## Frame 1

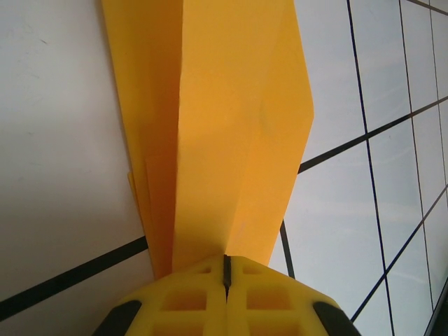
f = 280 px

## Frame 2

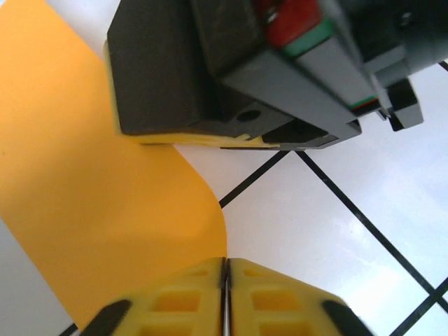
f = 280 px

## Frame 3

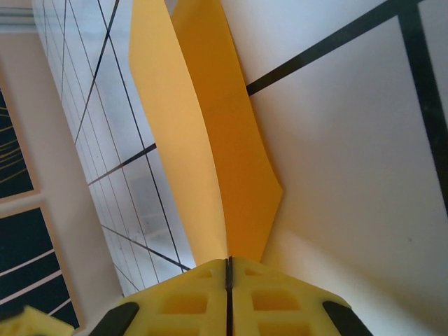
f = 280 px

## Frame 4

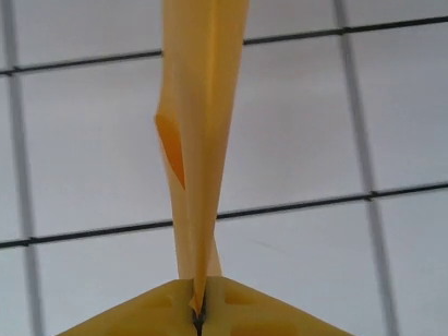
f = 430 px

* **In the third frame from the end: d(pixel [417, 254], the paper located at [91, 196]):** 0.167 m.
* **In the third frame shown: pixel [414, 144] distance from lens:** 0.063 m.
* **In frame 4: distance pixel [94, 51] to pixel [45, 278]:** 0.134 m.
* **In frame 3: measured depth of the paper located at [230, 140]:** 0.104 m.
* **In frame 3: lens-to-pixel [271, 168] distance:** 0.104 m.
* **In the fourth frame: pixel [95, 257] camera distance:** 0.243 m.
